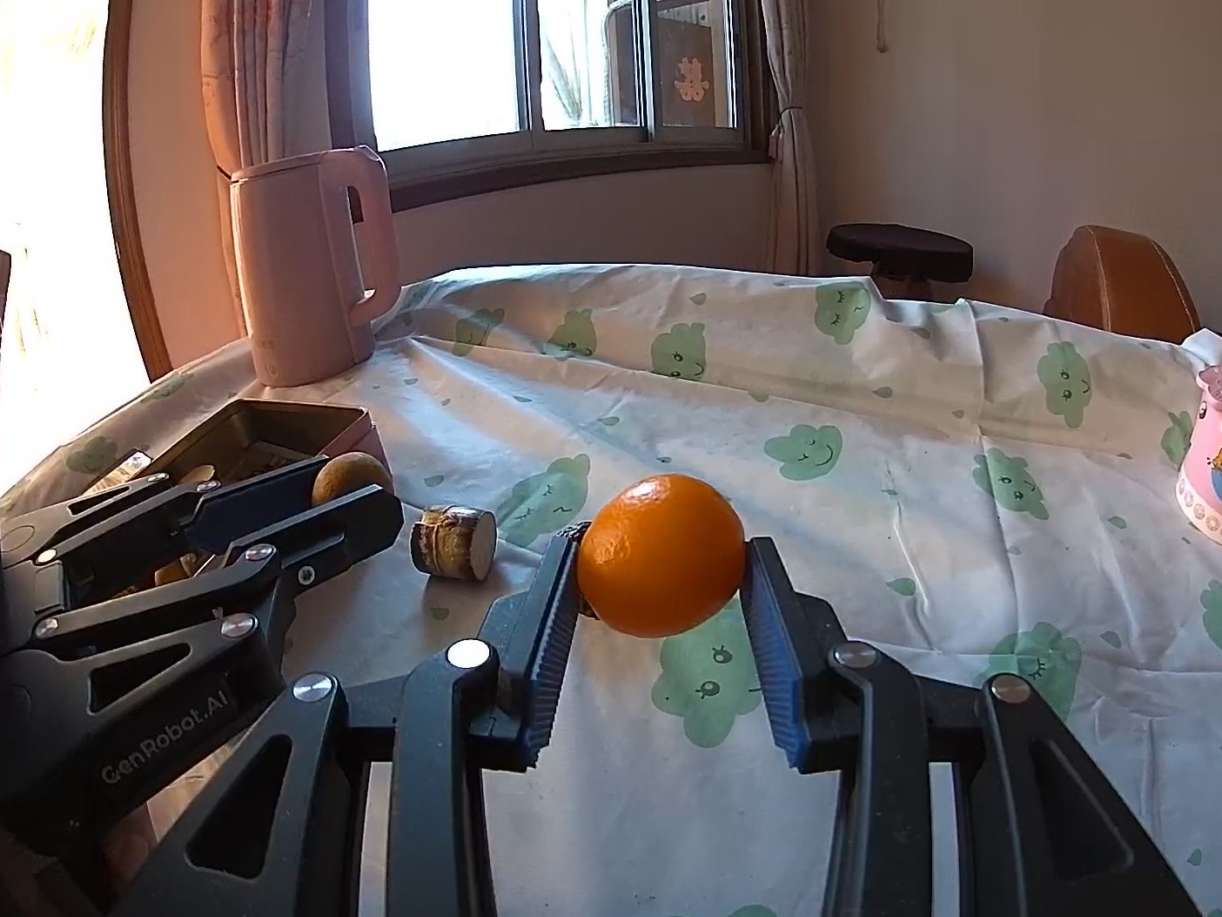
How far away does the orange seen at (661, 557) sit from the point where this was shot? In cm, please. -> 10.7 cm
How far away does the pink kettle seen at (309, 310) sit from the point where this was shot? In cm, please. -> 41.3 cm
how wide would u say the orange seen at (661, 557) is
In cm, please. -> 3.8 cm
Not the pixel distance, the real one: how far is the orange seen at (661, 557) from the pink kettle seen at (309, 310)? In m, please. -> 0.461 m
